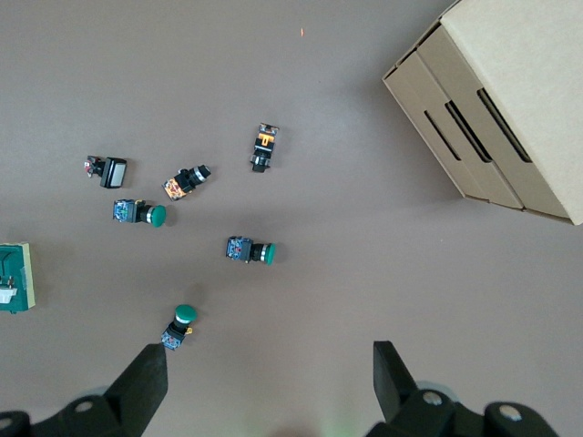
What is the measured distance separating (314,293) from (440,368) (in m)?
0.275

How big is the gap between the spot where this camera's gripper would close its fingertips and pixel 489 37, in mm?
330

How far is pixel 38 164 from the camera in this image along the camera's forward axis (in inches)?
23.65

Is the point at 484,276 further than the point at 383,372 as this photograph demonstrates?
Yes

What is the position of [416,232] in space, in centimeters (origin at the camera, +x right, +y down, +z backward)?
(21.1, 2.2, -60.4)

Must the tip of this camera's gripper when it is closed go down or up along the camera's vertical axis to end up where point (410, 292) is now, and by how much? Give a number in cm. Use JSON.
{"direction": "down", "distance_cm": 6.9}

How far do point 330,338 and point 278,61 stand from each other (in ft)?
1.594

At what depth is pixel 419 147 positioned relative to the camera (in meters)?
0.579

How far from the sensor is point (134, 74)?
1.875 ft

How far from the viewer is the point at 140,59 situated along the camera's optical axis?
567 mm

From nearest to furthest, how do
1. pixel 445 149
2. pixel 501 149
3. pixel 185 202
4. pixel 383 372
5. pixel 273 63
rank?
pixel 383 372
pixel 501 149
pixel 445 149
pixel 273 63
pixel 185 202

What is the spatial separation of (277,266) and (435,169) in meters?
0.315

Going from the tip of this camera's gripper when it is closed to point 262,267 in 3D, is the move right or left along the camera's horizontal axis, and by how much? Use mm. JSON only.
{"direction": "left", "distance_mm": 44}

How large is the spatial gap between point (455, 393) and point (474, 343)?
10.5 cm

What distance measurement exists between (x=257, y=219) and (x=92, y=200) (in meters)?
0.290

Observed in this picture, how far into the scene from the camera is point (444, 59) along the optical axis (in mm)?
354

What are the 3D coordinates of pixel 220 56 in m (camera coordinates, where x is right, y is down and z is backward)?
(-0.117, -0.262, -0.563)

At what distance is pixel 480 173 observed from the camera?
465 millimetres

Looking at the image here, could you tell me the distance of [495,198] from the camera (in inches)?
18.80

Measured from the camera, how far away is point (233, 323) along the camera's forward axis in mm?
643

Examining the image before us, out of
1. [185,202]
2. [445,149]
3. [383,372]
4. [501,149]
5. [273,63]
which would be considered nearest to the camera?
[383,372]

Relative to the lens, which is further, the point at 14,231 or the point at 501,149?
the point at 14,231

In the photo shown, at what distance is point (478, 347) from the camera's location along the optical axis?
0.638 metres

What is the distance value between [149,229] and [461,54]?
1.738 feet

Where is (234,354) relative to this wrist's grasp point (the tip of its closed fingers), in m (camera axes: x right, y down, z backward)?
(-0.099, 0.191, -0.490)

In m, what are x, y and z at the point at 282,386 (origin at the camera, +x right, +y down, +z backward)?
(-0.021, 0.315, -0.663)

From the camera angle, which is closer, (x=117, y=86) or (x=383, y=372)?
(x=383, y=372)
